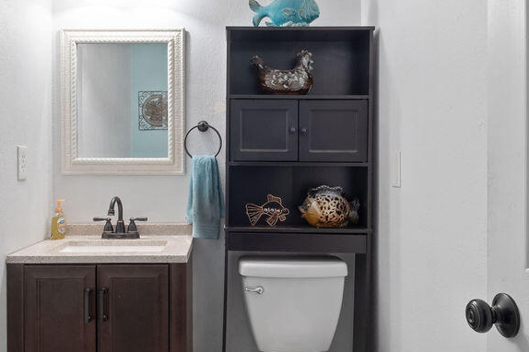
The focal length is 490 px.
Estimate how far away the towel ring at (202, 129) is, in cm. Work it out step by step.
Edge pixels: (182, 140), (223, 140)
True span ~ 17.5 cm
Span in pixels = 223 - 182 = 41 px
Distance = focal length * true span / span in pixels = 490 * 17.5 / 41 = 209.1 cm
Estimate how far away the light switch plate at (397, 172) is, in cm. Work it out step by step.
Edge pixels: (396, 150), (396, 188)
True span ~ 13.4 cm
Span in pixels = 188 - 150 = 38 px
Distance = focal length * true span / span in pixels = 490 * 13.4 / 38 = 172.8 cm
